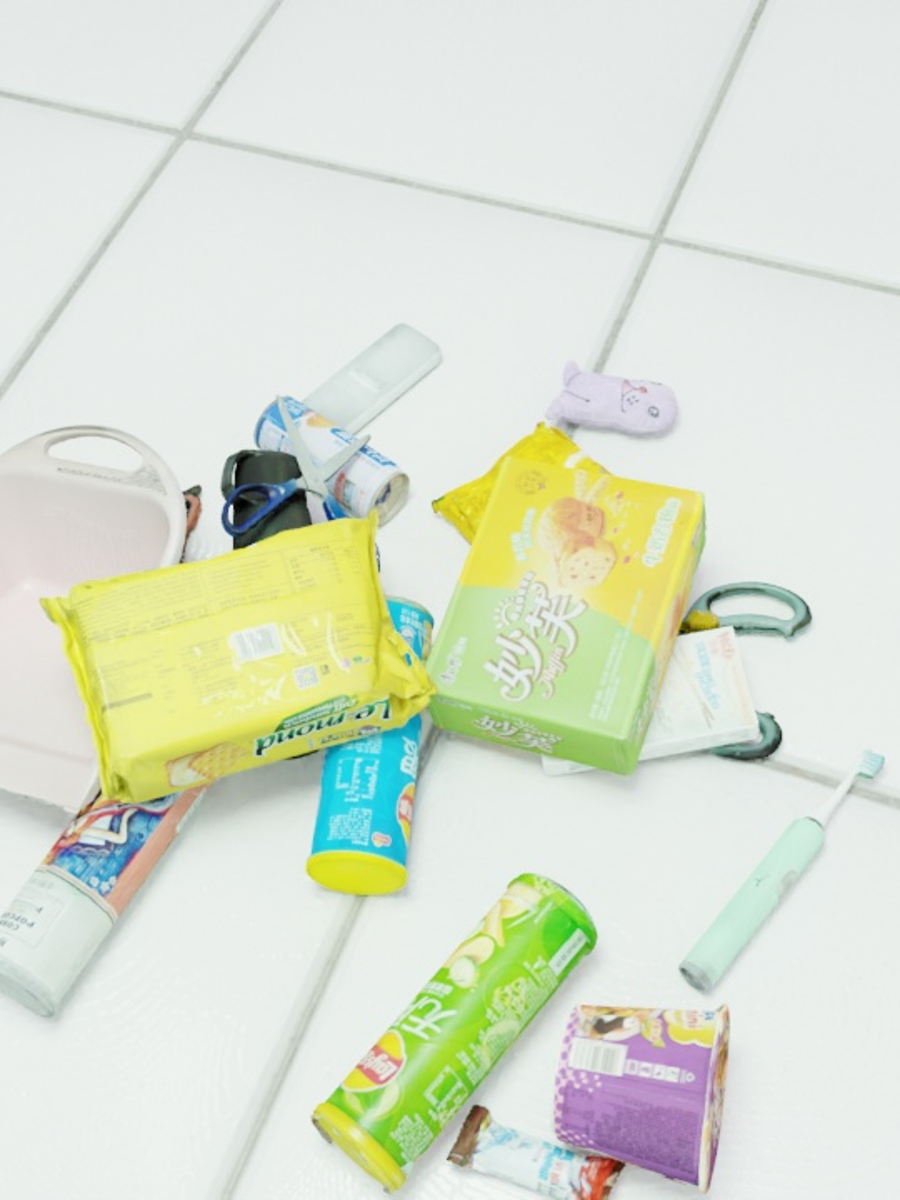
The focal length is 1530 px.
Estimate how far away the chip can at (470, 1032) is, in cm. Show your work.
Edges: (570, 891), (348, 1158)
Physical size across the line of sight ≈ 22.5 cm
Size in the image = √((570 - 348)² + (1158 - 891)²) = 347 px
Distance from the camera = focal length × physical size / size in the image = 1530 × 22.5 / 347 = 99.2 cm
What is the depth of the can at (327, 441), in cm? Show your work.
Edges: (266, 406), (399, 512)
Physical size across the line of sight ≈ 14.2 cm
Size in the image = √((399 - 266)² + (512 - 406)²) = 170 px
Distance from the camera = focal length × physical size / size in the image = 1530 × 14.2 / 170 = 127.8 cm
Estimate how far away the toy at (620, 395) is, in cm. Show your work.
Edges: (559, 392), (677, 420)
Physical size across the line of sight ≈ 10.3 cm
Size in the image = √((677 - 559)² + (420 - 392)²) = 121 px
Distance from the camera = focal length × physical size / size in the image = 1530 × 10.3 / 121 = 130.2 cm
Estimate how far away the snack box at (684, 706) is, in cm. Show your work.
Edges: (541, 762), (759, 722)
Physical size across the line of sight ≈ 16.3 cm
Size in the image = √((759 - 541)² + (762 - 722)²) = 222 px
Distance from the camera = focal length × physical size / size in the image = 1530 × 16.3 / 222 = 112.3 cm
